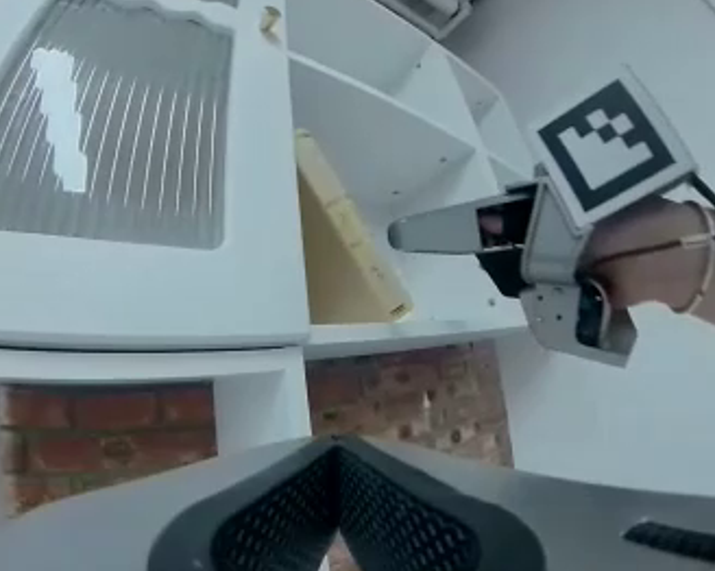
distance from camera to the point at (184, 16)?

Roughly 9.4 inches.

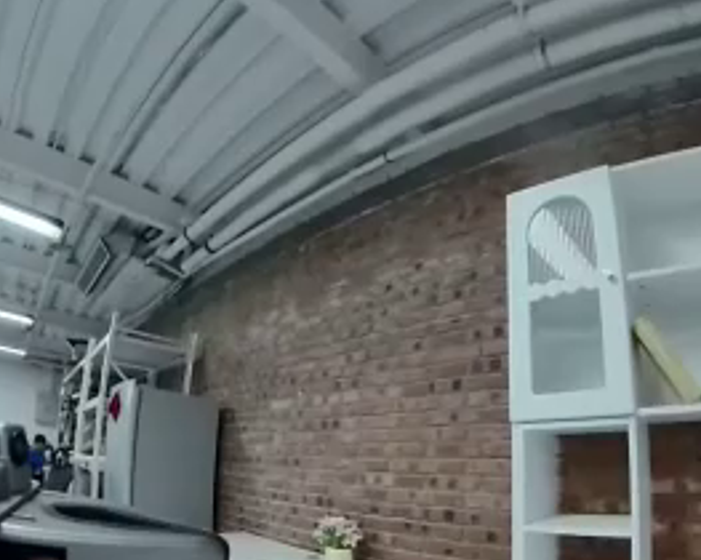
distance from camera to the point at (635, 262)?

Roughly 38.5 inches.

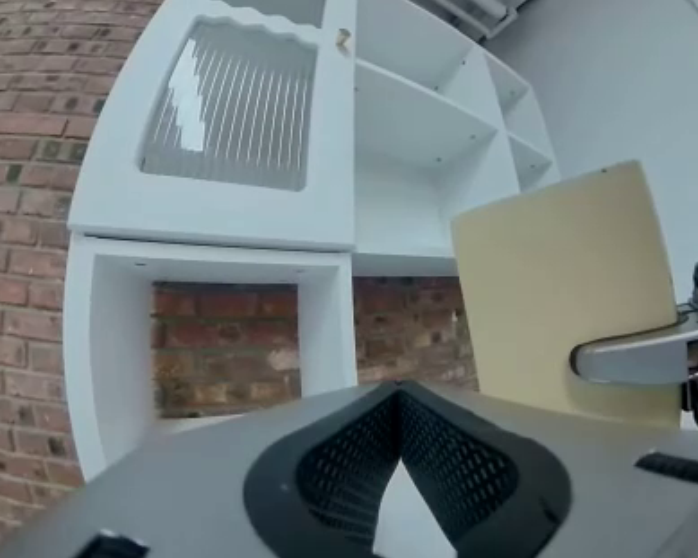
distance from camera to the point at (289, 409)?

Roughly 3.9 inches.

